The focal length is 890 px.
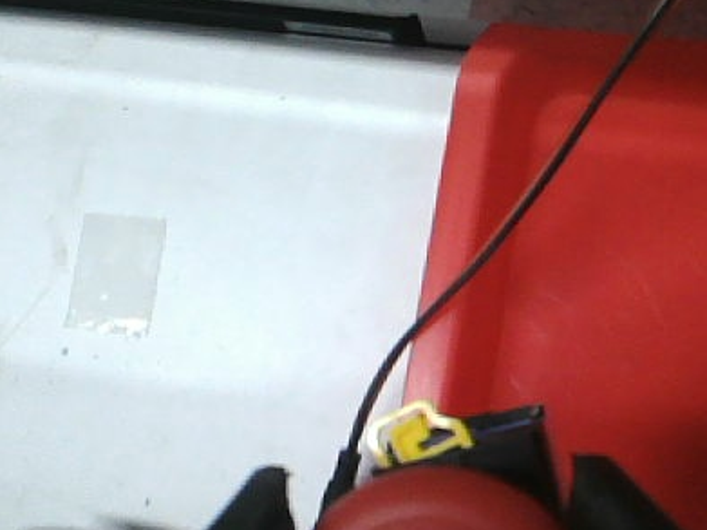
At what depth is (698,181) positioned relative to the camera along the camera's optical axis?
0.28 metres

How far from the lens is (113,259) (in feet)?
1.04

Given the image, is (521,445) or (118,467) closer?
(521,445)

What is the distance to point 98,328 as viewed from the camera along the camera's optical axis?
314mm

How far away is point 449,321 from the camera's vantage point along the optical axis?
10.10 inches

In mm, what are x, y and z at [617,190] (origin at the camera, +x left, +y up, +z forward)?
(-85, 24, 283)

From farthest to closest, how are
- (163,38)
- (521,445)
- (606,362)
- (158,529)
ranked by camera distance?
(163,38)
(158,529)
(606,362)
(521,445)

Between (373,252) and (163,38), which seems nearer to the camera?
(373,252)

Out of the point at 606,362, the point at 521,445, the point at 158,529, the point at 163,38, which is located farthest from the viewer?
the point at 163,38

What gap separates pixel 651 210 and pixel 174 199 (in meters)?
0.16

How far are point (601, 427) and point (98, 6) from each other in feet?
0.76

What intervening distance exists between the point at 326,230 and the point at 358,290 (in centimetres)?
2.4

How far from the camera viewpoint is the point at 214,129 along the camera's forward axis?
0.32 metres

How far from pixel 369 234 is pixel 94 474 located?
0.12 m

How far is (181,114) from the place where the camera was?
0.32m

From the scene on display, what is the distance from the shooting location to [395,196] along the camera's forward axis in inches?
11.84

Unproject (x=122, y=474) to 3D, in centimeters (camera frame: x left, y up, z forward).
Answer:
(7.6, -6.9, 30.1)

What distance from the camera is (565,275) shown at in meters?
0.28

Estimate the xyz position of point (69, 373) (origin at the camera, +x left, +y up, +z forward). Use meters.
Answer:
(0.096, -0.037, 0.313)

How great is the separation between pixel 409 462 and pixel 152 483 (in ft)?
0.69

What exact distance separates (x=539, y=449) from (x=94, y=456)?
0.755 ft

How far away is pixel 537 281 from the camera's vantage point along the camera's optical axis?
28.3 cm

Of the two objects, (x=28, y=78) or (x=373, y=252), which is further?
(x=28, y=78)
